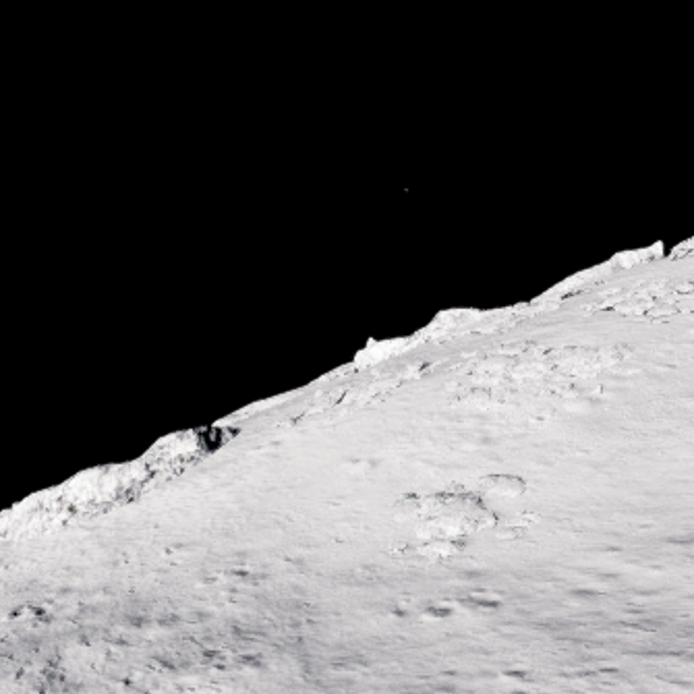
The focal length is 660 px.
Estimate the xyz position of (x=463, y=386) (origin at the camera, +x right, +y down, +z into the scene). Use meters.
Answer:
(5.47, 1.93, 33.75)

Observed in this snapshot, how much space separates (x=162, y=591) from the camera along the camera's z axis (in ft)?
72.9

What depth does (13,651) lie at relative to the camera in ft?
65.2

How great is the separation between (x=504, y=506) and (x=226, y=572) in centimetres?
937

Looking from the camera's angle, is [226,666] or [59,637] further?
[59,637]

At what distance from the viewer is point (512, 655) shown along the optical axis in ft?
45.9

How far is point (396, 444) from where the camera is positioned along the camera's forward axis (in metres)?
29.9

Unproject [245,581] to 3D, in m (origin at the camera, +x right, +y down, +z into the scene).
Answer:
(-3.39, 7.51, 21.46)

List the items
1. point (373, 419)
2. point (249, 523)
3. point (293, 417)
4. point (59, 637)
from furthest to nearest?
1. point (293, 417)
2. point (373, 419)
3. point (249, 523)
4. point (59, 637)

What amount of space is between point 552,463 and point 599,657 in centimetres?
1138

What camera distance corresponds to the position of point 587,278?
182 ft

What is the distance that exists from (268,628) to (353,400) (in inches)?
821

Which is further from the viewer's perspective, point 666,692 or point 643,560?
point 643,560

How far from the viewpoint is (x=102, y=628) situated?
798 inches

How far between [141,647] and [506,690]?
1055 cm

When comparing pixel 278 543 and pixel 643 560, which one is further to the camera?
pixel 278 543

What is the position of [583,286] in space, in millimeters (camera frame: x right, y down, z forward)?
(15440, -4057, 46389)

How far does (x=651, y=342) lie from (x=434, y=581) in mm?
18903

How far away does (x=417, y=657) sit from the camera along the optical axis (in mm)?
14854

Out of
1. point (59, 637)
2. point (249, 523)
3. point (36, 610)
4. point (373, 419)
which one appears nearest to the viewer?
point (59, 637)

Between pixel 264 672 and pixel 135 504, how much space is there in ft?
70.2

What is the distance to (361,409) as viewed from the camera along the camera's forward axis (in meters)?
36.5

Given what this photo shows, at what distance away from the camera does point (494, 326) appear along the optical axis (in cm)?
4318
